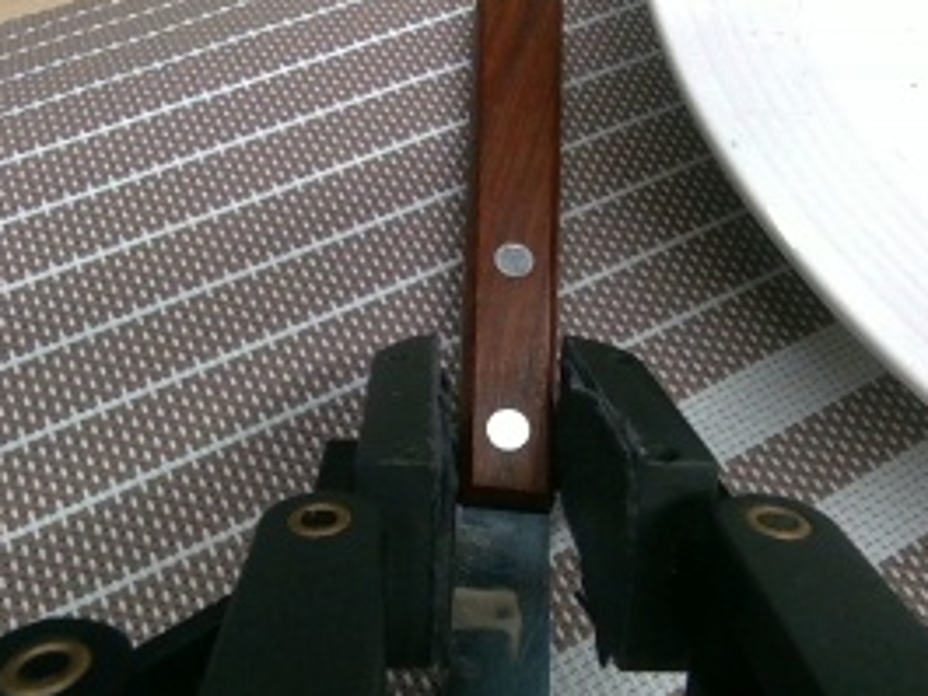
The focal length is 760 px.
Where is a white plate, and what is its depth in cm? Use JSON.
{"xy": [926, 75], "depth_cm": 13.8}
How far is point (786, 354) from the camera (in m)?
0.121
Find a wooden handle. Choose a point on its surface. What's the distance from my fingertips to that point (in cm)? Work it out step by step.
Where the fingertips would meet: pixel (499, 404), depth ≈ 11.4 cm
Wooden handle: pixel (520, 12), depth ≈ 12.9 cm
Ahead = object depth − fingertip depth = 12.9 − 11.4 = 1.5 cm
Right of the fingertips ≈ 0.5 cm
Down from the fingertips ≈ -6.6 cm
Straight-line distance = √(ahead² + right² + down²) = √(1.5² + 0.5² + (-6.6)²) = 6.8 cm
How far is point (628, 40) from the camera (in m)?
0.147
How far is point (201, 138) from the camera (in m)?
0.134
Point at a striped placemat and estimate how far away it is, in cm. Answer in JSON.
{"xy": [106, 204], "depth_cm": 12.7}
